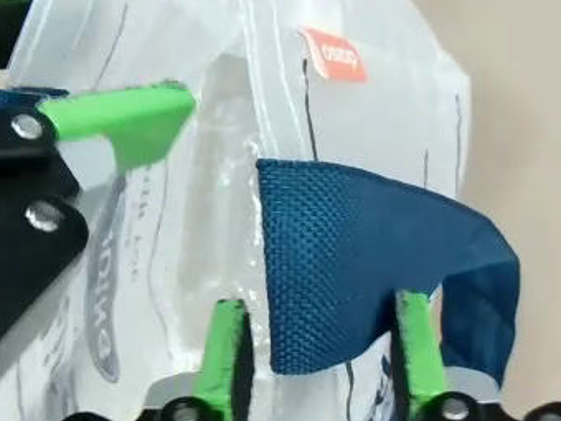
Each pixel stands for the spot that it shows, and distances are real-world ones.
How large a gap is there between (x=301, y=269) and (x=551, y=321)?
313 mm

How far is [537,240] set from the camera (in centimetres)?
37.2

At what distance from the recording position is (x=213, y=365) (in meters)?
0.12

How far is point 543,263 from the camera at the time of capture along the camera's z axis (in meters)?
0.37

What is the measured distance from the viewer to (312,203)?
0.12 m

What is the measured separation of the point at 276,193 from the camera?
0.12 meters

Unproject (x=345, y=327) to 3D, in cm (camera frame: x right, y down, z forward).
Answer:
(1.5, 2.6, 13.4)

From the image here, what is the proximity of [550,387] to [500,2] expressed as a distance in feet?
0.86

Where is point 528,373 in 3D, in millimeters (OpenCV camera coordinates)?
(171, 113, 381)

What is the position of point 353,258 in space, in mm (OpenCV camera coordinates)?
(16, 11, 131)

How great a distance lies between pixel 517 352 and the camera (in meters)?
0.38

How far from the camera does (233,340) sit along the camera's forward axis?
128 millimetres

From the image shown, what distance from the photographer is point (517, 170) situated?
37.2 centimetres

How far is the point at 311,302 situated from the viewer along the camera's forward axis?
0.12 m
